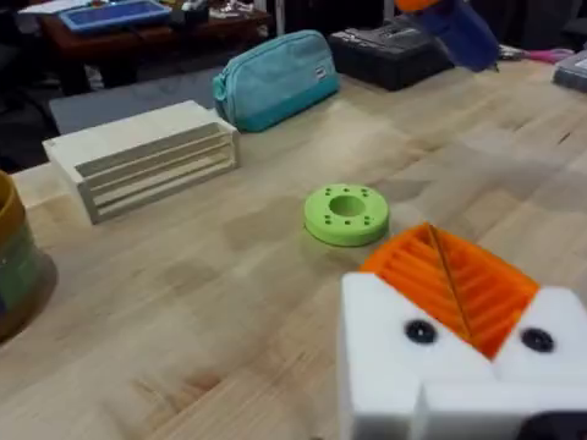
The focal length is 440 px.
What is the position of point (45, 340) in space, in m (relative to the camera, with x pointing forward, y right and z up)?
(0.358, -0.192, -0.094)

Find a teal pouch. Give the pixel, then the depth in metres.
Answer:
[276, 75], 0.645 metres

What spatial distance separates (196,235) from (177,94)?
116.4cm

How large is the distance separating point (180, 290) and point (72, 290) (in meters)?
0.093

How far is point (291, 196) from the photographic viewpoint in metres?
0.510

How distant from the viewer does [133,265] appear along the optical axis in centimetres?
42.4

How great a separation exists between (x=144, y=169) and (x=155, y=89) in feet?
3.676

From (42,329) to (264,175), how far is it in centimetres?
28.1

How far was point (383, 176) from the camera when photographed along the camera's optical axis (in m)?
0.537

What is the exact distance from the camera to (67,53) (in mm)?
1318

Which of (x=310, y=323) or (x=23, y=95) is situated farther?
(x=23, y=95)

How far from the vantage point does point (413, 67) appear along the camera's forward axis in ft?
2.474

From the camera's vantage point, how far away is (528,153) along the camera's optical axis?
1.896 feet

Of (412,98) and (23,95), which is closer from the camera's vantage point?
(412,98)

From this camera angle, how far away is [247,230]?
461 mm

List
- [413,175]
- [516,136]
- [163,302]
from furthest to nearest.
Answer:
[516,136]
[413,175]
[163,302]

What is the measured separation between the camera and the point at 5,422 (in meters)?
0.306

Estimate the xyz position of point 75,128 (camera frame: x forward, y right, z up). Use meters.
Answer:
(1.397, -0.658, 0.275)
